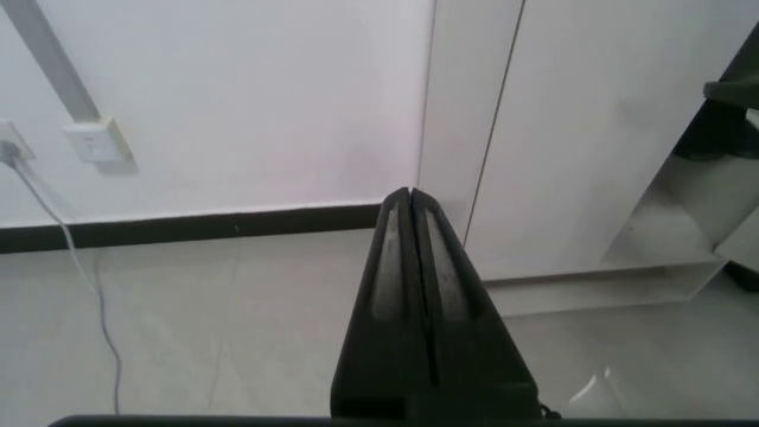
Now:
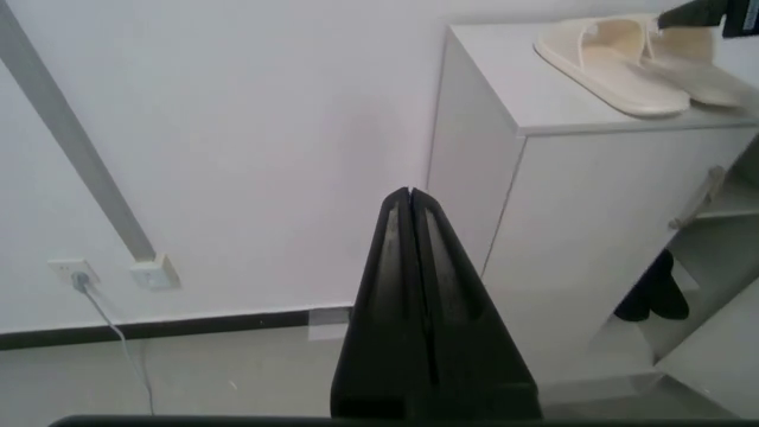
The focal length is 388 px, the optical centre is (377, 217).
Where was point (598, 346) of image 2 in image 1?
[643, 236]
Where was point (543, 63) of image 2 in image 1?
out of view
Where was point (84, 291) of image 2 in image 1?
[14, 166]
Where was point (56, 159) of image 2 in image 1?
out of view
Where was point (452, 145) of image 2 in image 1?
out of view
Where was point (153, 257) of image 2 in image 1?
[96, 118]
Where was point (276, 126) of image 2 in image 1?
out of view
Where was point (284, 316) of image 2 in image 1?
[263, 217]
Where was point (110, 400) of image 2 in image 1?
[54, 313]
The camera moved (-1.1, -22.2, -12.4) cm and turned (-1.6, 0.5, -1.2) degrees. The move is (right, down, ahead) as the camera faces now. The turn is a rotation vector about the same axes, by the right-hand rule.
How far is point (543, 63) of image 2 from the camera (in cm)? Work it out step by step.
In image 1: out of view, so can't triangulate
Depth by eye ≈ 35.3 cm
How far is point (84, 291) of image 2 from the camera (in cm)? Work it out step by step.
In image 1: (14, 166)
Lens distortion: small
Without the rotation = (14, 166) rotated by (1.6, -0.5, 1.2) degrees = (7, 147)
Parallax in y = 147 − 291 = -144 px
Pixels from centre = 147 − 217 = -70 px
Depth = (focal length × move down − pixels from centre × move ahead) ÷ parallax = (388 × (-22.2) − (-70) × (-12.4)) ÷ (-144) = (-8613.6 − 868) ÷ (-144) = -9481.6 ÷ (-144) = 65.8 cm
